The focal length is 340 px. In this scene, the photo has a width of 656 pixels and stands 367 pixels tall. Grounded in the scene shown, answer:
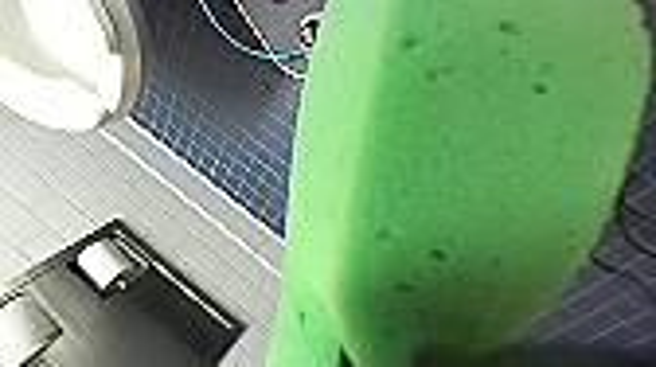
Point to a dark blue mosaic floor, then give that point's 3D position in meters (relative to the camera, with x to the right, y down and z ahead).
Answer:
(208,126), at (-0.336, -0.183, 1.043)

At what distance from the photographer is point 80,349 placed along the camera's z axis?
72.1 centimetres

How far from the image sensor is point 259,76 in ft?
2.962

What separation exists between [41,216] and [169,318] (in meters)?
0.431

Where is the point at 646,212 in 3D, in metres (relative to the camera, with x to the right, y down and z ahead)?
(0.566, 0.045, 0.584)

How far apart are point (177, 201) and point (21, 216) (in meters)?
0.373

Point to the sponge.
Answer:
[458,177]

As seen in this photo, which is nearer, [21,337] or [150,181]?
[21,337]

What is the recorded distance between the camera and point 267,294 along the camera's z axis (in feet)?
3.141

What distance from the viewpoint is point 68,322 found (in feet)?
2.437

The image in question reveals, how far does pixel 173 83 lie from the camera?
103.5 centimetres

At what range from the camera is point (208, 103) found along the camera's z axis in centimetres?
100.7

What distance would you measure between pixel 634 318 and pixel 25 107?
4.097 feet

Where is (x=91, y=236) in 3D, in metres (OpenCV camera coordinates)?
(-0.586, 0.128, 0.876)

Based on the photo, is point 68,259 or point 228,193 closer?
point 68,259

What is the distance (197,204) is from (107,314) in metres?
0.384

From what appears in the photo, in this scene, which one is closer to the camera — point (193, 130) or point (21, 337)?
point (21, 337)

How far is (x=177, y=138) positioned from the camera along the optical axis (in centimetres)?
112.2

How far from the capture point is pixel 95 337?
74.3 cm
